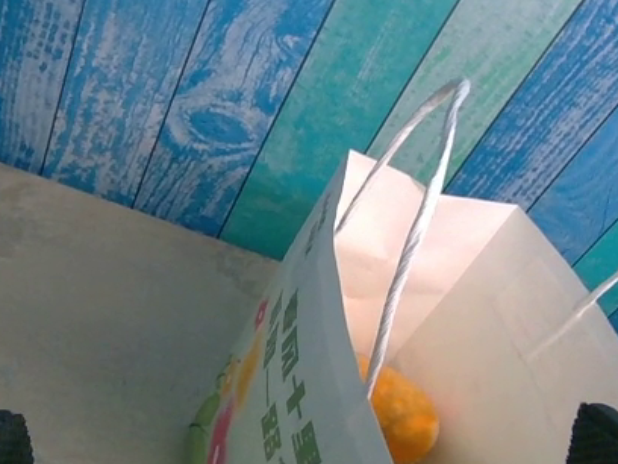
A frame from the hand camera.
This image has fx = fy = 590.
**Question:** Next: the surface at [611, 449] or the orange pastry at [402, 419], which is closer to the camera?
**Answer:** the surface at [611, 449]

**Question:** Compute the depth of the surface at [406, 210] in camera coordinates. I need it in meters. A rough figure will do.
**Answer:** 0.32 meters

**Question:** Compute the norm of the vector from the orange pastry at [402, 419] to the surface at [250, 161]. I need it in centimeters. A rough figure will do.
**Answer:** 32 centimeters

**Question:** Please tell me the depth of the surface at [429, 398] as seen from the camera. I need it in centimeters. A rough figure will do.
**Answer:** 37 centimeters

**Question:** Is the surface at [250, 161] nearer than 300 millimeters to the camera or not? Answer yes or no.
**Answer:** no

